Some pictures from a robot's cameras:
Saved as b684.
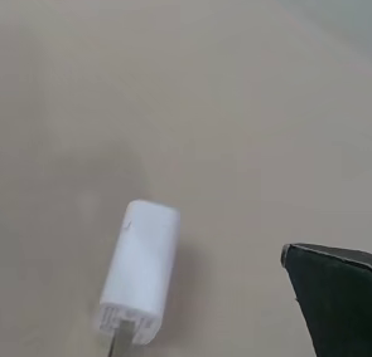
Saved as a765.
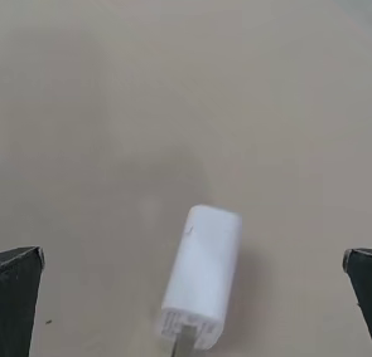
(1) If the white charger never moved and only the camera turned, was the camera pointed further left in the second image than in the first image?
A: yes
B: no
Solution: A
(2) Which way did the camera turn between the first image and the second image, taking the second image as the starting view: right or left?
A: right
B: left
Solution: A
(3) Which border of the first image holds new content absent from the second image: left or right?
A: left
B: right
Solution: B
